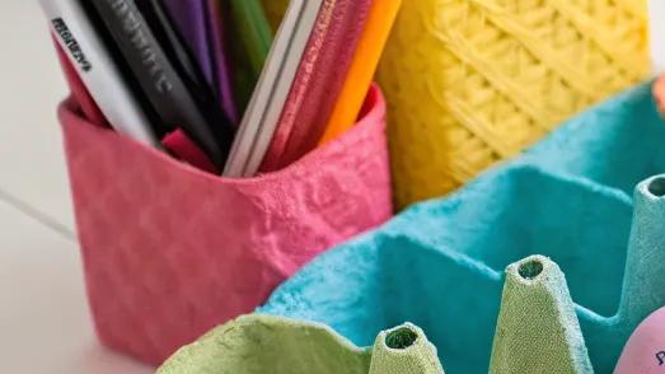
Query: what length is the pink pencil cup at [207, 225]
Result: 0.074 m
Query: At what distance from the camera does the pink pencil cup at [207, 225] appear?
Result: 0.820 m
